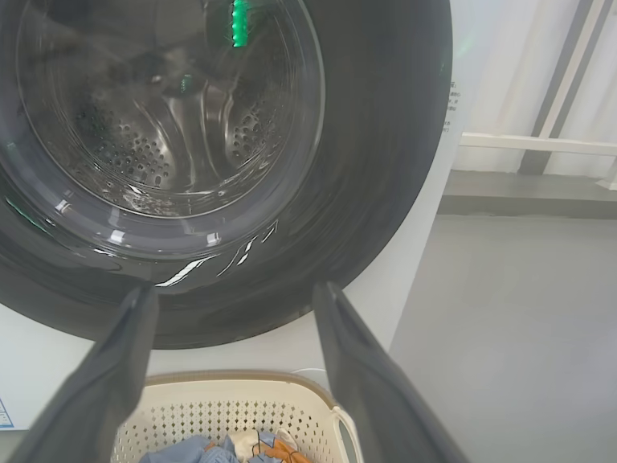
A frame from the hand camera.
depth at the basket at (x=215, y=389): 49 cm
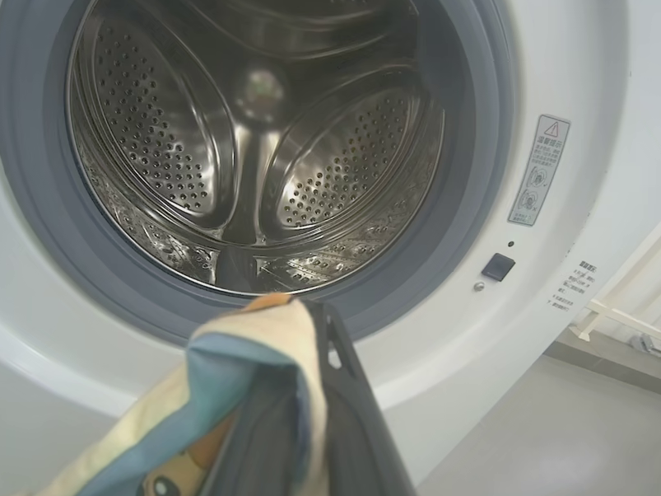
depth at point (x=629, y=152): 29 cm
